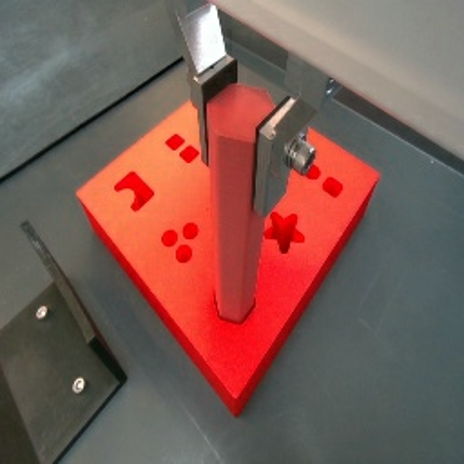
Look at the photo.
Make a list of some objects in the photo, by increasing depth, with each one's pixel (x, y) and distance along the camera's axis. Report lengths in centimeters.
1. black metal bracket: [57, 370]; 25.4 cm
2. red block with holes: [151, 205]; 28.4 cm

